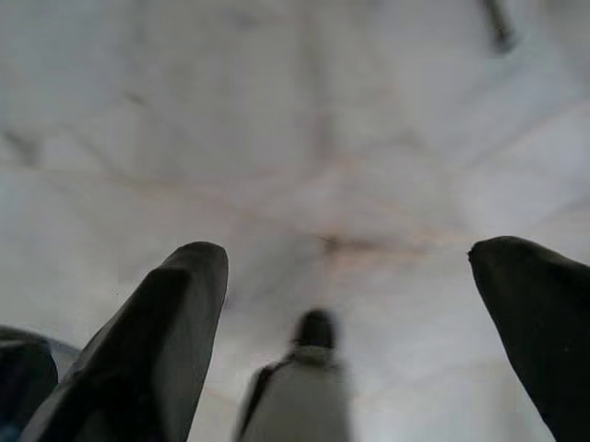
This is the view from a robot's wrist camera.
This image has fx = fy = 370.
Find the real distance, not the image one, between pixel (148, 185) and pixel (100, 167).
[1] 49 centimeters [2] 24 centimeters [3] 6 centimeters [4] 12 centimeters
4
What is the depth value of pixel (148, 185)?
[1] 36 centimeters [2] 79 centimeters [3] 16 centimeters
2
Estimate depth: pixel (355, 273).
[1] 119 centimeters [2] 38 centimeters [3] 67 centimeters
3
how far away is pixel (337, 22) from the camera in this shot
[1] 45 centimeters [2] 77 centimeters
2
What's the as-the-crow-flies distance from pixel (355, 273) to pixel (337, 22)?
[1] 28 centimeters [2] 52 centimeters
2
